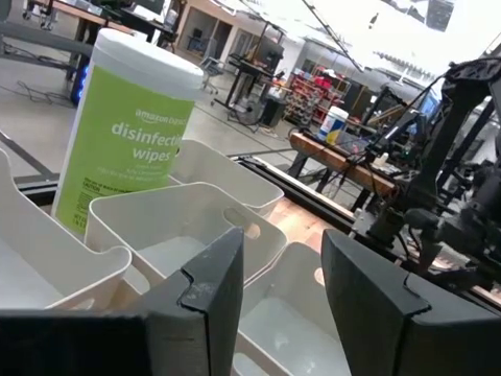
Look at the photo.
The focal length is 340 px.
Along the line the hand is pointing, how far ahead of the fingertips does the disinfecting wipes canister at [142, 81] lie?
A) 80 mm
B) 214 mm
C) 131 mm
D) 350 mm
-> B
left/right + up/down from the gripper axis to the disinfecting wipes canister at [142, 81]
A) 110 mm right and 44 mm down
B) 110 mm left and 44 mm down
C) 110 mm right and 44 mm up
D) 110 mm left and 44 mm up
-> D
